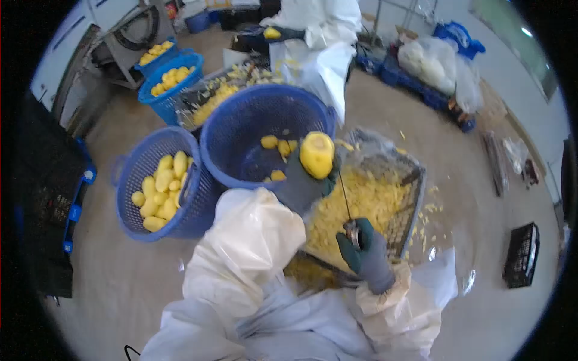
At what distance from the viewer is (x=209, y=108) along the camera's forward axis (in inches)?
35.52

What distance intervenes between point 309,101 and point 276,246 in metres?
0.544

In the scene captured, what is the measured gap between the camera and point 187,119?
30.08 inches

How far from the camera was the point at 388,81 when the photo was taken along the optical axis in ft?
3.466

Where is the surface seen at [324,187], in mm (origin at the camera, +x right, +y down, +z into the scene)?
(58, 9, 354)

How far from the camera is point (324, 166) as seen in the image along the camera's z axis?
31.8 centimetres

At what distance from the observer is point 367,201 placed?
0.749 m

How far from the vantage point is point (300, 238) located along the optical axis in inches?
12.21

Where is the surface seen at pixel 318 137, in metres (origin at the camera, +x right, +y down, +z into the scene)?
(0.048, -0.088, 0.355)

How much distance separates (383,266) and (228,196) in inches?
13.33

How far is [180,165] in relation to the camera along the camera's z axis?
27.00 inches

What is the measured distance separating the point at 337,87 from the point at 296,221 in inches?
17.21

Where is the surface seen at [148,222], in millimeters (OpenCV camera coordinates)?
(-571, 156, 544)

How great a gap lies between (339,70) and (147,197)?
858 millimetres

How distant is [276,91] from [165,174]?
22.55 inches

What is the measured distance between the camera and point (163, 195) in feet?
2.007

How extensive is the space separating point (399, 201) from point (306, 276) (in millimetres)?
479

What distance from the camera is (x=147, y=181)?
24.85 inches
